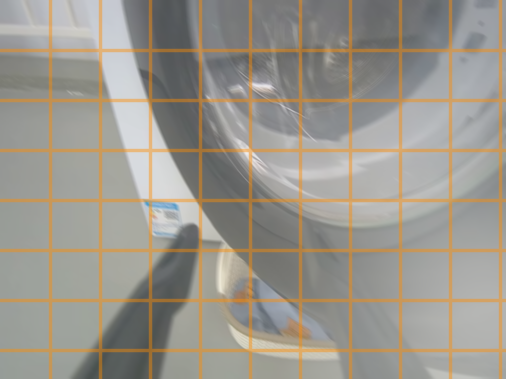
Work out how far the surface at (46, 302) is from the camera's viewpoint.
47.1 centimetres
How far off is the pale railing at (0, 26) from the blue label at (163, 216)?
122.3 centimetres
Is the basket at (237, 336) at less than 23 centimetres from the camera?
No
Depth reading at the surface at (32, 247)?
55.0 centimetres
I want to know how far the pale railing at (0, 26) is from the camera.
101.9 centimetres
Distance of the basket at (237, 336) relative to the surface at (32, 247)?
48.5 centimetres
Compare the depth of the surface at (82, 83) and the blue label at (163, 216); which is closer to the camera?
The blue label at (163, 216)
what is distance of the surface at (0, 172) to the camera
70.9 centimetres
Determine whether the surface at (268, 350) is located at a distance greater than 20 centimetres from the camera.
Yes
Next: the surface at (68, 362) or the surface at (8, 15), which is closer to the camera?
The surface at (68, 362)
